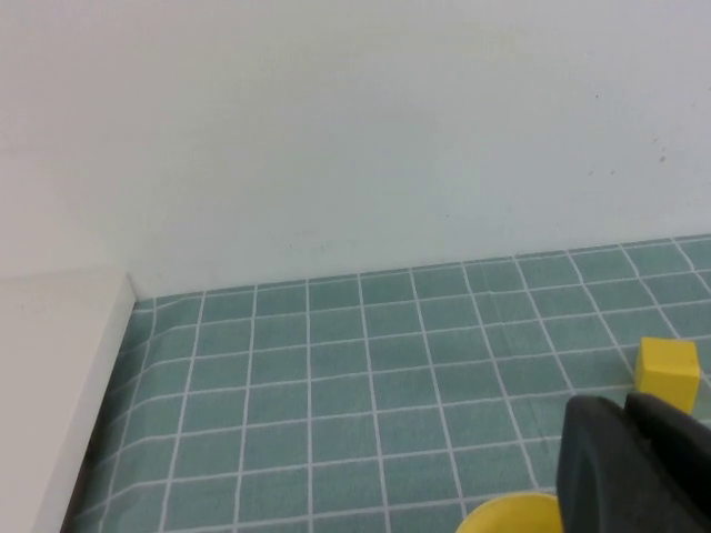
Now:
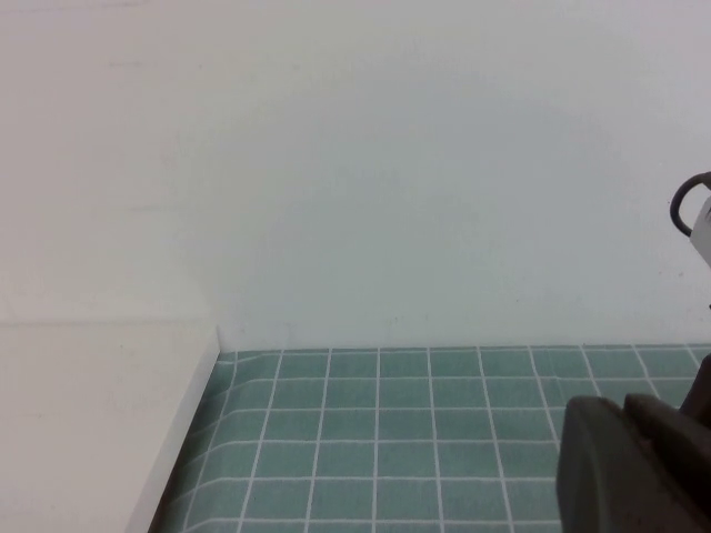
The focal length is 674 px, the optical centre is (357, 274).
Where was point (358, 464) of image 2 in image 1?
[291, 407]
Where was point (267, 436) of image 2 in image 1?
[192, 387]
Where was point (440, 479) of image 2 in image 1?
[377, 412]
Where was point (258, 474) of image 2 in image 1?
[185, 429]
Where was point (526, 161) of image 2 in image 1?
[443, 64]
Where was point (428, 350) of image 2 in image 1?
[358, 276]
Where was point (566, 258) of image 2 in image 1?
[493, 166]
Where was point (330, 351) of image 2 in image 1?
[256, 288]
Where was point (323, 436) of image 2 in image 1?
[253, 381]
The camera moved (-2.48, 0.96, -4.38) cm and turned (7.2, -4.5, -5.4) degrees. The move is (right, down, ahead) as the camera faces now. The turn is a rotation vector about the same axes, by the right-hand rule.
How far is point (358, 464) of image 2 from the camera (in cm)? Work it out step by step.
Same point in image 1: (291, 407)
Lens distortion: small
Corrected for the turn = (291, 407) rotated by (-7.2, 4.5, 5.4) degrees = (326, 492)
Shift in x = 326 − 358 = -32 px
Pixels from centre = 326 − 357 = -31 px
Depth = (focal length × move right − pixels from centre × move ahead) ÷ shift = (674 × (-2.48) − (-31) × (-4.38)) ÷ (-32) = (-1671.52 − 135.78) ÷ (-32) = -1807.3 ÷ (-32) = 56.5 cm
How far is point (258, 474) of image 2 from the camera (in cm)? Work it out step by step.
Same point in image 1: (185, 429)
Lens distortion: small
Corrected for the turn = (185, 429) rotated by (-7.2, 4.5, 5.4) degrees = (217, 503)
Shift in x = 217 − 258 = -41 px
Pixels from centre = 217 − 357 = -140 px
Depth = (focal length × move right − pixels from centre × move ahead) ÷ shift = (674 × (-2.48) − (-140) × (-4.38)) ÷ (-41) = (-1671.52 − 613.2) ÷ (-41) = -2284.72 ÷ (-41) = 55.7 cm
